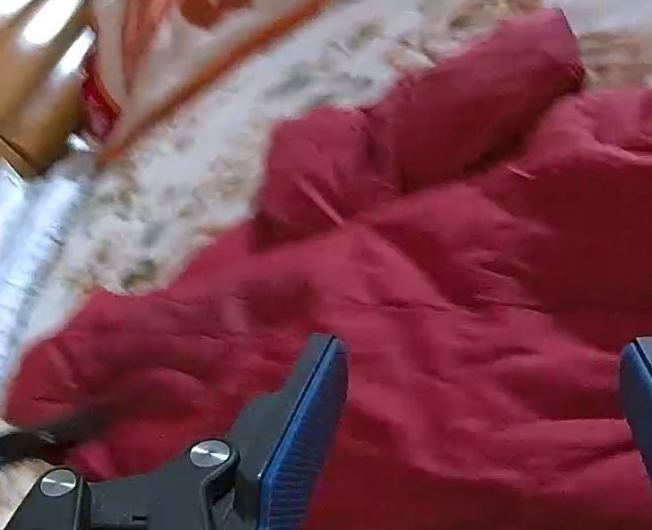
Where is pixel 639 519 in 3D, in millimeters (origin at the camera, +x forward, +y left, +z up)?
(126, -82, -75)

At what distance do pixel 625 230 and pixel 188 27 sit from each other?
2.851 ft

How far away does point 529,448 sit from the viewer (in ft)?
0.53

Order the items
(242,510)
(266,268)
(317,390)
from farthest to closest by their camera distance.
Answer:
(266,268)
(317,390)
(242,510)

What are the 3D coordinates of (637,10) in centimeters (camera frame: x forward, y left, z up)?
(30.5, -20.6, 17.4)

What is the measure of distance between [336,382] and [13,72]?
56.74 inches

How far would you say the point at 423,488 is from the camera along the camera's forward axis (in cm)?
17.7

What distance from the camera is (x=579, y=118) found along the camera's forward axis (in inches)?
9.98

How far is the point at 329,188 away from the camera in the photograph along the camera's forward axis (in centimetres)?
35.5

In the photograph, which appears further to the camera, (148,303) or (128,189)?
(128,189)

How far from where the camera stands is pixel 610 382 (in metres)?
0.16

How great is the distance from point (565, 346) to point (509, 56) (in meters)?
0.18

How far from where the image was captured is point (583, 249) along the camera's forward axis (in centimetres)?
18.0

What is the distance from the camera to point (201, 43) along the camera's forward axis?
0.85 meters

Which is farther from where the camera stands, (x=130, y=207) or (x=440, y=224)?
(x=130, y=207)

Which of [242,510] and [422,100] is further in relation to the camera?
[422,100]

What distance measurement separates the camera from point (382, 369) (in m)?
0.22

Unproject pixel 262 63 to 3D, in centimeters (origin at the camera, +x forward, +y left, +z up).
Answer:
(72.9, 9.7, 27.1)

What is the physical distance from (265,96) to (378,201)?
0.37 metres

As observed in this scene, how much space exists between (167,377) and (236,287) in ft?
0.21

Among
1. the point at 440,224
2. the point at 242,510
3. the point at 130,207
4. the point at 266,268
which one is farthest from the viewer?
the point at 130,207

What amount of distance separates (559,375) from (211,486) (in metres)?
0.13

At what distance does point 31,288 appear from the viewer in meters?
0.86
